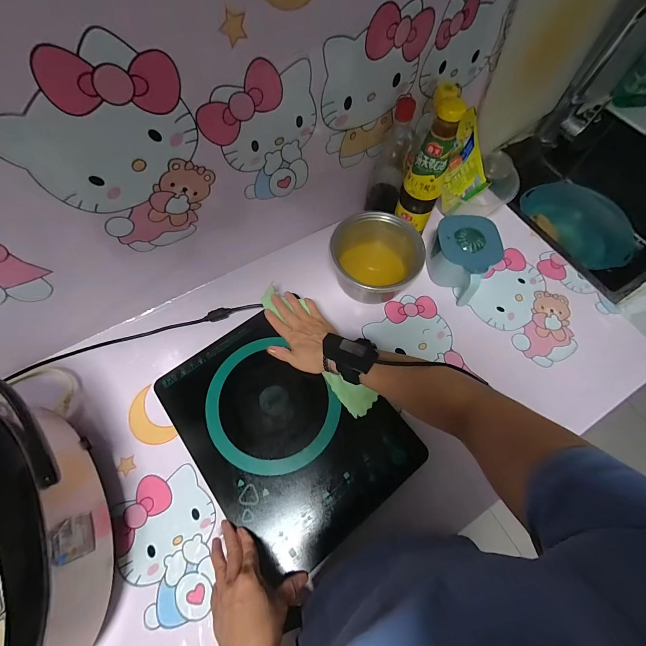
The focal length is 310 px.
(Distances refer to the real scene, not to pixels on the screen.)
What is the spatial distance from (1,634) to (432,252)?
719 mm

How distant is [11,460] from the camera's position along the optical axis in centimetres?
33.3

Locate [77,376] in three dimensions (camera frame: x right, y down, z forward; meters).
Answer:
(-0.421, 0.092, 0.528)

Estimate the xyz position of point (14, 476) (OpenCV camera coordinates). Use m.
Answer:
(-0.329, 0.164, 0.328)

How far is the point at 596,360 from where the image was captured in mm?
540

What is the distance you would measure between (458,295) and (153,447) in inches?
23.67

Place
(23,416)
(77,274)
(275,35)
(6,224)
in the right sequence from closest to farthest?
(275,35) → (23,416) → (6,224) → (77,274)

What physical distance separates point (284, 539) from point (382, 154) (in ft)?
2.007

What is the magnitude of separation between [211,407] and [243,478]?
11.3 centimetres

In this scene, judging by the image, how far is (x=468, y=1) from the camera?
1.349 feet

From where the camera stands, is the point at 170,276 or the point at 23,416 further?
the point at 170,276

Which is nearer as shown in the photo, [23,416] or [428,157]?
[23,416]

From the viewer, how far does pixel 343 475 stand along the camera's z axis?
44.1 cm

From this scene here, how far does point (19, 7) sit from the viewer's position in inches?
14.09

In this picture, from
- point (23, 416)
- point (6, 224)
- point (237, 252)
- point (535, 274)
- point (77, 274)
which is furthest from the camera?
point (237, 252)

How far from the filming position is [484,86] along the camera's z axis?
0.551 m

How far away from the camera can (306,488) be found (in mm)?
431

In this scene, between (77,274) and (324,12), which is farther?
(77,274)

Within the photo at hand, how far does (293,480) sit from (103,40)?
1.713 ft

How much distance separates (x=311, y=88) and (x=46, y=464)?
1.842 ft

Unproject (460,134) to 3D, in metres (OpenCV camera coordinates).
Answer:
(0.272, -0.374, 0.610)

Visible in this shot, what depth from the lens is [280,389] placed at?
481mm

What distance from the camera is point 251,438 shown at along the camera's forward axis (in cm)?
45.8
